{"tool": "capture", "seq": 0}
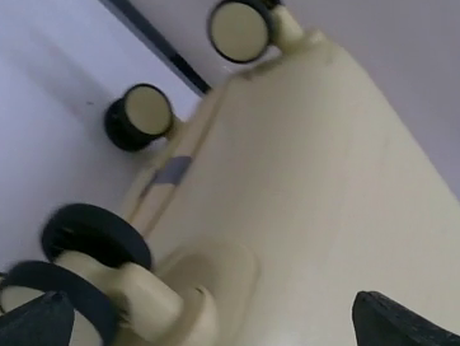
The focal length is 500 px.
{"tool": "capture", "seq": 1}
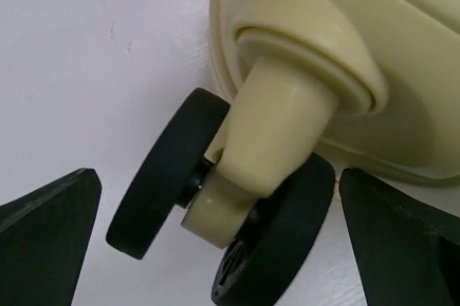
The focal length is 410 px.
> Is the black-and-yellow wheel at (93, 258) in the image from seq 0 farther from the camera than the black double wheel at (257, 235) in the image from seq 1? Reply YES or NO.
YES
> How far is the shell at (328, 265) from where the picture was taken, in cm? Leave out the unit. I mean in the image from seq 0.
26.1
